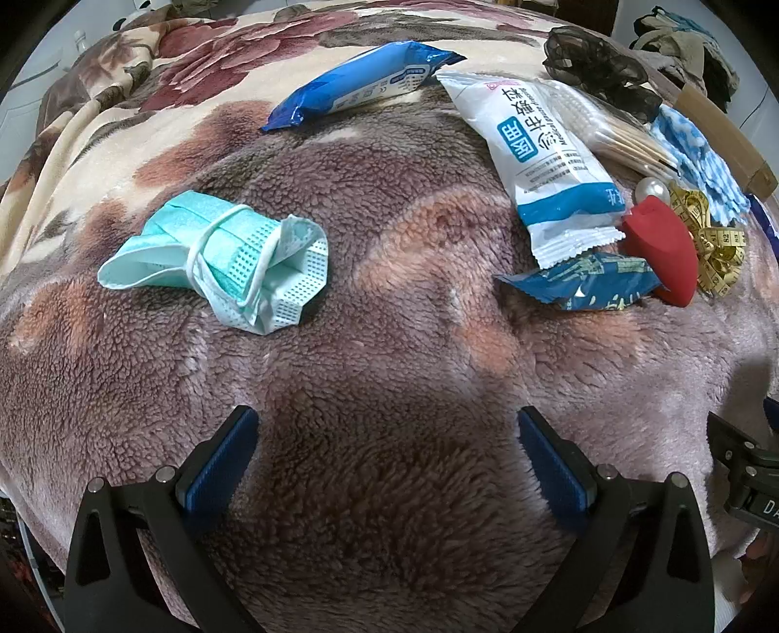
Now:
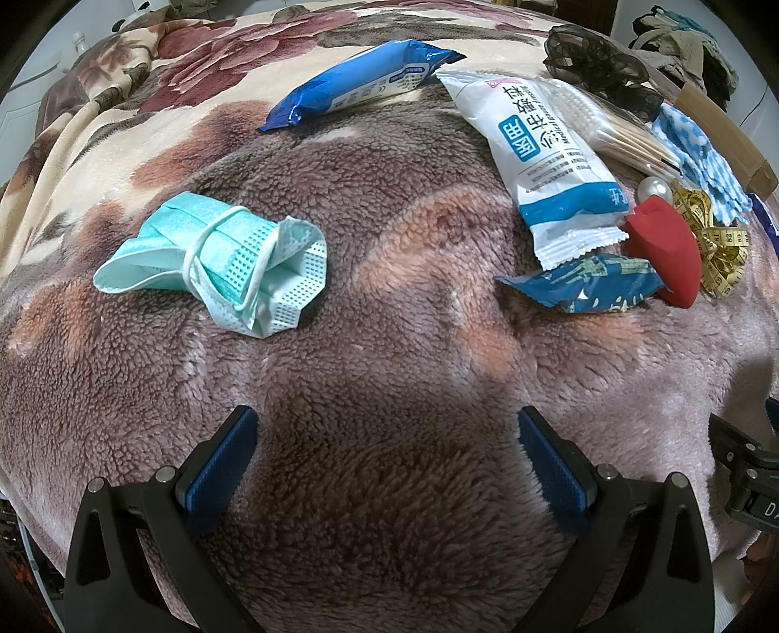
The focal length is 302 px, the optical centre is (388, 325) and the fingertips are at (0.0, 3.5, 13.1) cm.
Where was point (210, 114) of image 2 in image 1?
[212, 114]
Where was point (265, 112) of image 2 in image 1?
[267, 112]
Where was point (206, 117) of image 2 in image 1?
[208, 116]
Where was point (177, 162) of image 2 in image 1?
[180, 161]
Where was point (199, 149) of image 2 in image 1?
[201, 148]
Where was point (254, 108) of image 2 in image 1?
[256, 108]
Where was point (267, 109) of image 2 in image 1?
[269, 109]
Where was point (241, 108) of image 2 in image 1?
[243, 108]
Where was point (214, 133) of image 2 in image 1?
[216, 133]
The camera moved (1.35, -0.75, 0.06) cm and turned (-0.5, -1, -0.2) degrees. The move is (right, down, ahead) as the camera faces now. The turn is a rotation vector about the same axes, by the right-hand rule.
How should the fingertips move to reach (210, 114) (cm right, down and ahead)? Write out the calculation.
In image 1: (212, 114)
Lens distortion: too large to triangulate
Depth by eye: about 16.9 cm
Right of the camera: about -14.7 cm
Down from the camera: about -17.3 cm
Offset = (right, down, depth) - fingertips = (-14.7, -17.3, 16.9) - (0.0, 3.5, 13.1) = (-14.7, -20.8, 3.8) cm
Between the fingers? no
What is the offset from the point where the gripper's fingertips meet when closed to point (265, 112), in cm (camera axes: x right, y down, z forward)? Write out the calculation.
In image 1: (267, 112)
Lens distortion: too large to triangulate
Depth by eye: about 16.3 cm
Right of the camera: about -8.9 cm
Down from the camera: about -15.3 cm
Offset = (right, down, depth) - fingertips = (-8.9, -15.3, 16.3) - (0.0, 3.5, 13.1) = (-8.9, -18.8, 3.2) cm
Between the fingers? no
